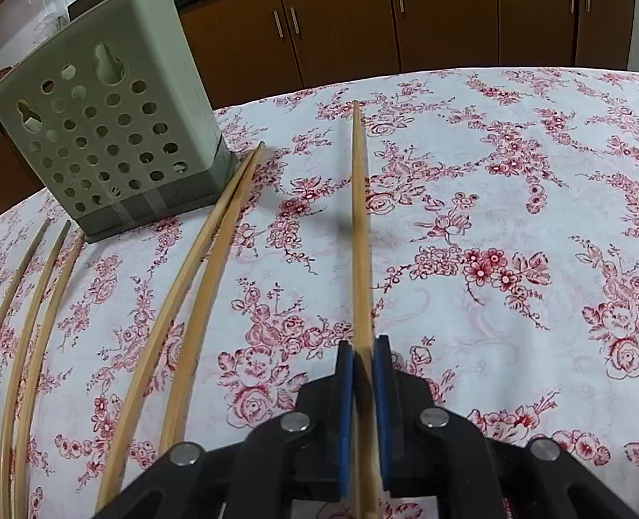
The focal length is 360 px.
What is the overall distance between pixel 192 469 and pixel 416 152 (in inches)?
7.93

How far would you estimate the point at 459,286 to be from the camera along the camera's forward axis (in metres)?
0.139

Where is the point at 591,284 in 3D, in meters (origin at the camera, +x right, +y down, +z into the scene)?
(0.115, 0.011, 0.120)

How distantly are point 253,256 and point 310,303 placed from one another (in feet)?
0.147

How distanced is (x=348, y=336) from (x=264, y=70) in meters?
1.321

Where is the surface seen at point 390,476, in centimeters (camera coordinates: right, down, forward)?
(1.4, 4.6, 6.5)

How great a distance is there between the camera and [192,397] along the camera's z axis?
0.441 ft

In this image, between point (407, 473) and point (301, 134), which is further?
point (301, 134)

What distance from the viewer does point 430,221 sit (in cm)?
16.7

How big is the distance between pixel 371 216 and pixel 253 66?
1264mm

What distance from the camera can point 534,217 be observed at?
15.3 centimetres

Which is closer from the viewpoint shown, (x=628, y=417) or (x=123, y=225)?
(x=628, y=417)

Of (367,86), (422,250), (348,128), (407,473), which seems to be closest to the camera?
(407,473)

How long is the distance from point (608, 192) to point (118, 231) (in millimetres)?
319

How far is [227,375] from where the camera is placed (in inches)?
5.44

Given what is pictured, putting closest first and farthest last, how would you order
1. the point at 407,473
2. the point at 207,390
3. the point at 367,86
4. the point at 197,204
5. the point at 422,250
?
the point at 407,473
the point at 207,390
the point at 422,250
the point at 197,204
the point at 367,86

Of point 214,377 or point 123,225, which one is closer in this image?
point 214,377

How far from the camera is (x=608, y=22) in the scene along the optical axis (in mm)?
897

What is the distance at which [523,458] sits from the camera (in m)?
0.060

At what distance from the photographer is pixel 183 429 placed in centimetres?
12.6

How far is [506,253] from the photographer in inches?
5.65

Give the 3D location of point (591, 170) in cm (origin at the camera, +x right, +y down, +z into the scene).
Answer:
(16.2, -5.5, 16.6)

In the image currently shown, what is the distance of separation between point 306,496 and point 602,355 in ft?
0.382
